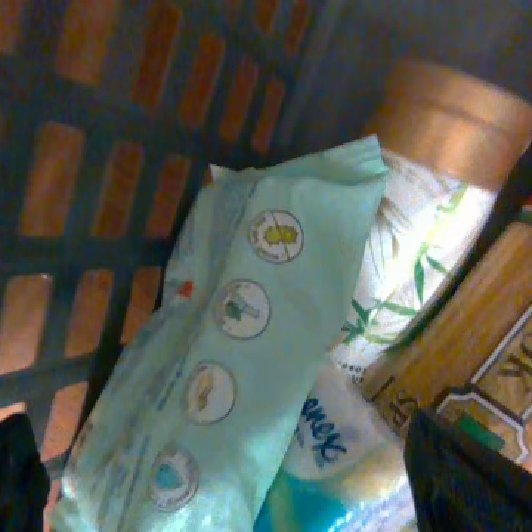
Determine whether the gold cap @ 454,123 is within 20 centimeters of the end-effector fingertips. yes
